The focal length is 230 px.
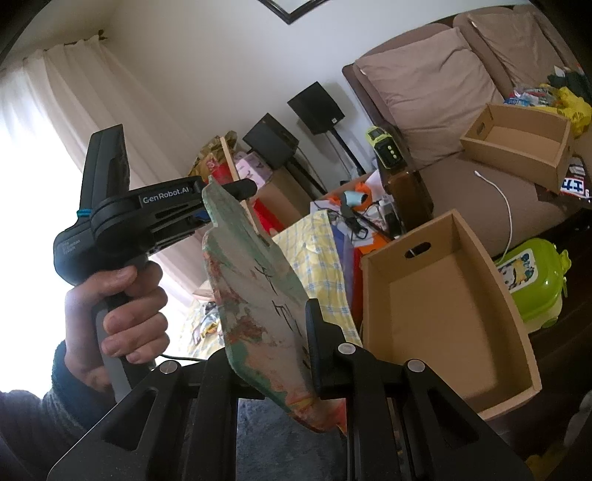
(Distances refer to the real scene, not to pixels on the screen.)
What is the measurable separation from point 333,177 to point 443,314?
1100 mm

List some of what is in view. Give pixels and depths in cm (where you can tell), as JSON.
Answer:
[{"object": "dark knitted sleeve", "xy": [40, 418]}, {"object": "slot handle", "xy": [419, 249], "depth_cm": 45.9}]

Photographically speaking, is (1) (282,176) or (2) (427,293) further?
(1) (282,176)

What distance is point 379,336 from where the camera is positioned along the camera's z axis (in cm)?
36.2

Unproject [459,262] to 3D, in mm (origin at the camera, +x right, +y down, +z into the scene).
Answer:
(374, 41, 404)

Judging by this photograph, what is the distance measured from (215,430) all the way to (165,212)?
0.427 ft

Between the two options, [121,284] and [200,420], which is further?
[121,284]

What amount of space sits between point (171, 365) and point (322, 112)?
3.559ft

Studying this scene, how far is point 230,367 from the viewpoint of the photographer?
0.069 meters

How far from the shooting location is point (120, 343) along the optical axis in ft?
0.362

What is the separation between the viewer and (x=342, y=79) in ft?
3.048

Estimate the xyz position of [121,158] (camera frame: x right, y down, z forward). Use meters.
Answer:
(-0.135, -0.068, 0.132)

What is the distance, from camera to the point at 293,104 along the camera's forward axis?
0.930 meters

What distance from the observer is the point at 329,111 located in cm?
91.7

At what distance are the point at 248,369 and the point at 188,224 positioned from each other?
0.145 metres

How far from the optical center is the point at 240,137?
1.223 meters

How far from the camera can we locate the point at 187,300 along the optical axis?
2.857ft

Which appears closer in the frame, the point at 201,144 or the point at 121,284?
the point at 121,284
